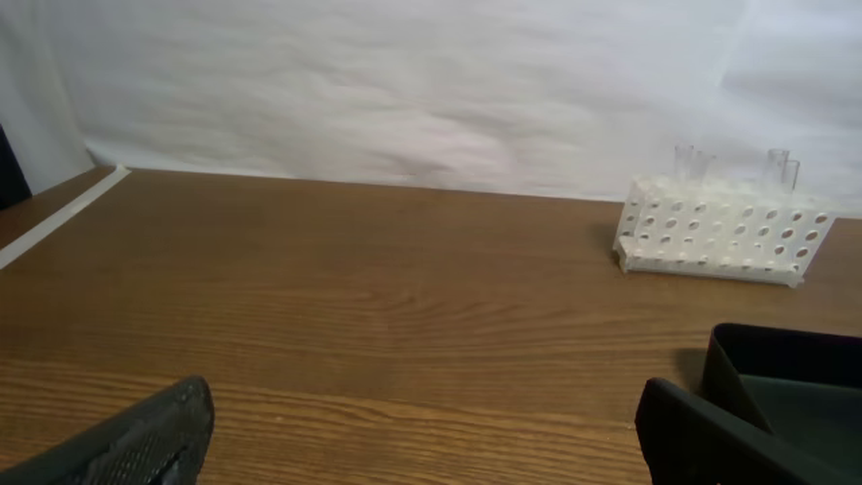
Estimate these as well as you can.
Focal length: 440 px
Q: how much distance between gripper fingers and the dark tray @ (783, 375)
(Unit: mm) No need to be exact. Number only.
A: 368
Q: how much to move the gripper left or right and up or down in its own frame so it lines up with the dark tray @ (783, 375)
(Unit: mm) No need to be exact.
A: right: 264; down: 163
